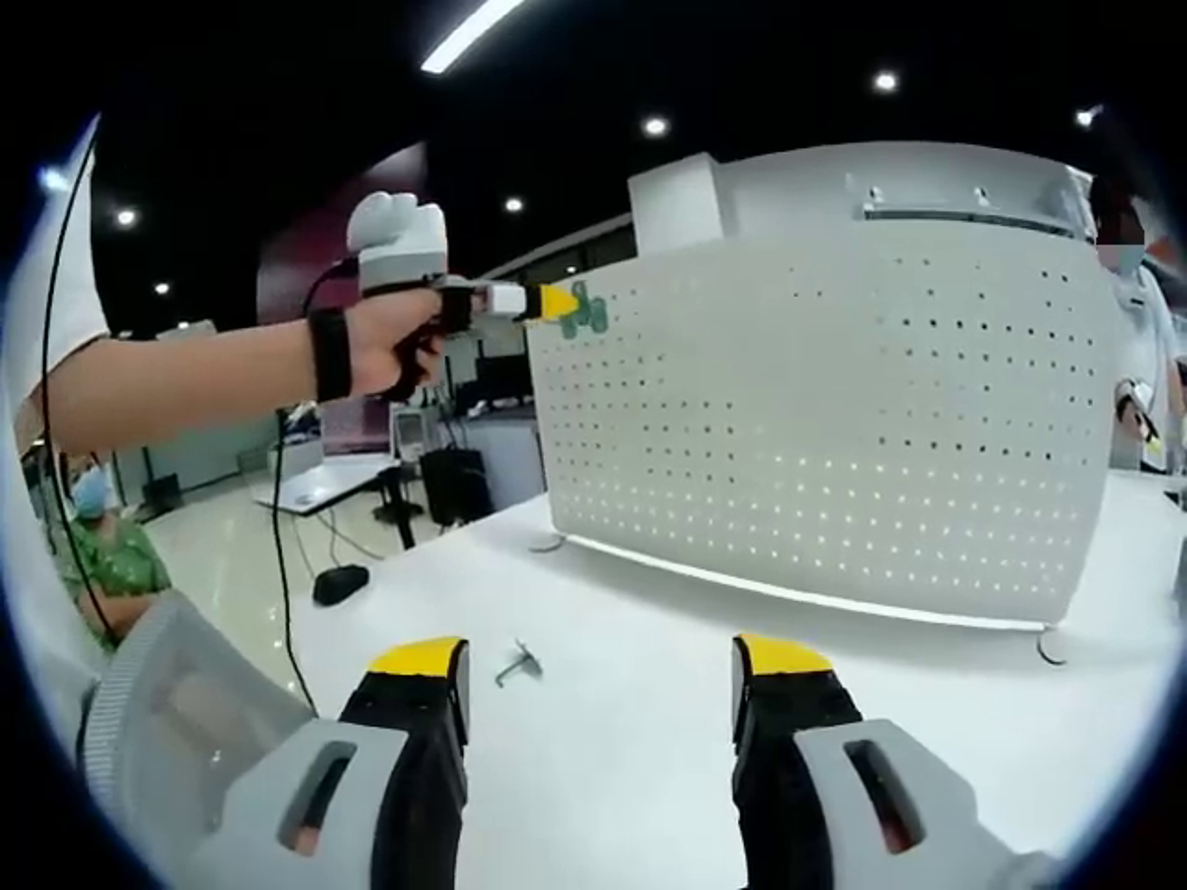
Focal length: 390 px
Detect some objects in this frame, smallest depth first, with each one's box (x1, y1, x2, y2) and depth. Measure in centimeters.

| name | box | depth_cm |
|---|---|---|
| black computer mouse | [313, 566, 369, 606] | 43.3 |
| white desk | [252, 454, 399, 515] | 63.9 |
| white desk | [460, 406, 545, 512] | 254.9 |
| black office chair | [421, 449, 493, 527] | 260.9 |
| black computer monitor | [475, 354, 532, 400] | 306.2 |

